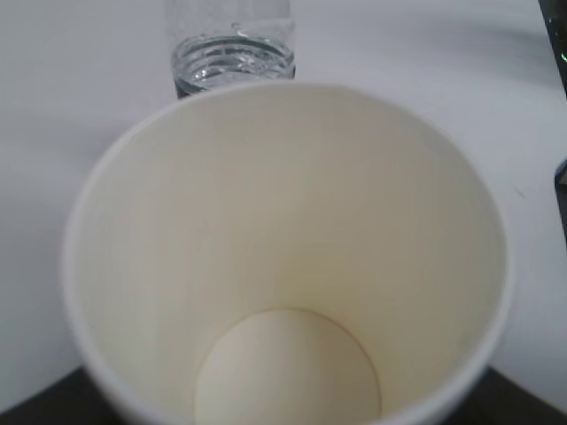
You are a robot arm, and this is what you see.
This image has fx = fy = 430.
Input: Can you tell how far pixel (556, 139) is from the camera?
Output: ~0.307 meters
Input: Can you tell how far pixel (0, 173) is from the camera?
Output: ~0.261 meters
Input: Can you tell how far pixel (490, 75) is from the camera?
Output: ~0.363 meters
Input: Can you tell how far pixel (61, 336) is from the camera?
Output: ~0.192 meters
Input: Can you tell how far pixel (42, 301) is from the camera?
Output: ~0.204 meters
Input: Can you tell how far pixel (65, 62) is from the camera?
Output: ~0.351 meters
